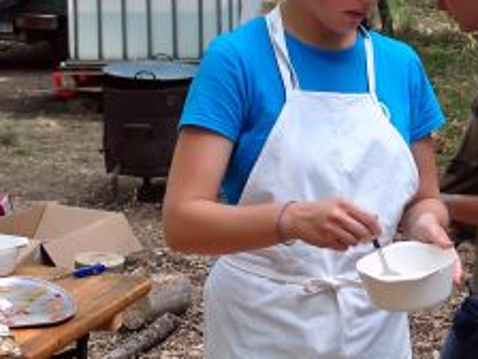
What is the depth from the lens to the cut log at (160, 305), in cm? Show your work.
Opposite edges: (120, 318), (193, 293)
Physical size across the line of sight ≈ 36.2 cm
Size in the image = √((193 - 120)² + (318 - 293)²) = 77 px
Focal length ≈ 1190 px
Depth = focal length · physical size / size in the image = 1190 · 36.2 / 77 = 559.5 cm
